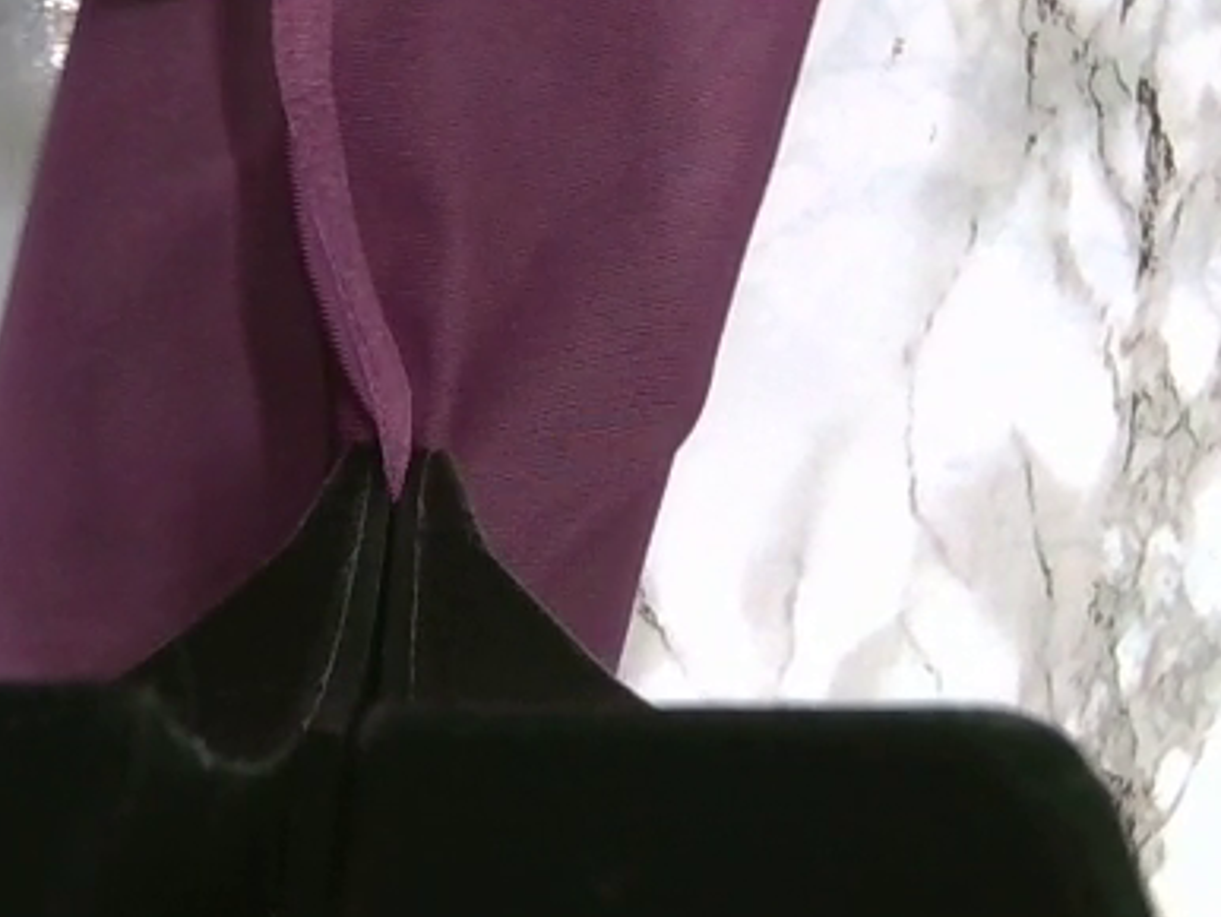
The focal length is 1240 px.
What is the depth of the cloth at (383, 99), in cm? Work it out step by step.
Actual size ~ 9.0 cm
Opposite edges: (79, 15), (756, 202)
Size in pixels = sqrt((756 - 79)**2 + (202 - 15)**2) = 702 px
Distance = focal length * actual size / size in pixels = 1240 * 9.0 / 702 = 15.9 cm
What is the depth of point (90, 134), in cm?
15.3
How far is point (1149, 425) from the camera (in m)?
0.198
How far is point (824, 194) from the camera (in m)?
0.176
